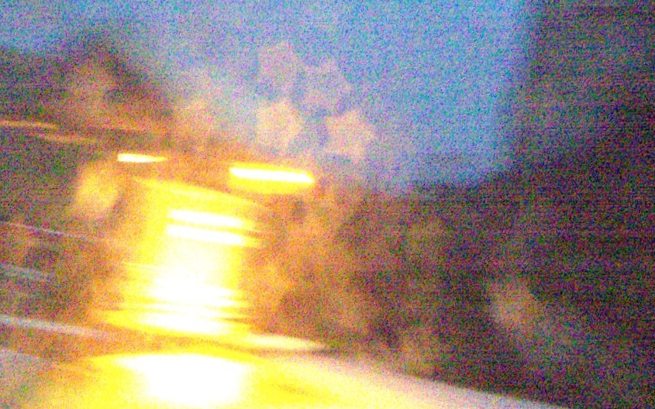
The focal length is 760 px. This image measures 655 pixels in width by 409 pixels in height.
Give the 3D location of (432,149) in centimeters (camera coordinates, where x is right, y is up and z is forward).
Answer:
(140, 72, 1075)

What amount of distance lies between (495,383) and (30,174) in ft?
26.6

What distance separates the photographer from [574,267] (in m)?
9.09

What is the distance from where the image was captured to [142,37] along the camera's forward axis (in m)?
5.07

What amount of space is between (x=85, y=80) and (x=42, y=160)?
758 cm

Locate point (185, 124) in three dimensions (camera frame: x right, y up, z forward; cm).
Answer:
(-92, 49, 486)

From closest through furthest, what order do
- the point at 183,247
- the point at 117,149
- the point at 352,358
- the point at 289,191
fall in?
1. the point at 117,149
2. the point at 183,247
3. the point at 289,191
4. the point at 352,358

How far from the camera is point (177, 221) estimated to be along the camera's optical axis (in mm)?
5965

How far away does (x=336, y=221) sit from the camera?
10.9 meters

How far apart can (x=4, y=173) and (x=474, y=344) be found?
325 inches

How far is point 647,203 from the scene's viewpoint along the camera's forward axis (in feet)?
28.1

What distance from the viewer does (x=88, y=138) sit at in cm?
571

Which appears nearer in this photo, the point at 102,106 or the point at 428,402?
the point at 102,106

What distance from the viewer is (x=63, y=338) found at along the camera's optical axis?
7.33m

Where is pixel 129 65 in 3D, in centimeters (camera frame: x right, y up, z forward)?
(-133, 89, 502)

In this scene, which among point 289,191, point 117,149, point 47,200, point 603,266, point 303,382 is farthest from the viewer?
point 47,200

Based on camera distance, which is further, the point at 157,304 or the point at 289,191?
the point at 289,191

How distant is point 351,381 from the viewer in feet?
26.0

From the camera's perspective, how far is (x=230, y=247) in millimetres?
6819

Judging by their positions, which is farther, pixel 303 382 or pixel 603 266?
pixel 603 266

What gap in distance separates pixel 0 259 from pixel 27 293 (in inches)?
24.4

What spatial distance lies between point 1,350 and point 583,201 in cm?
655

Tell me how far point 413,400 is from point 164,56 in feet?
13.3
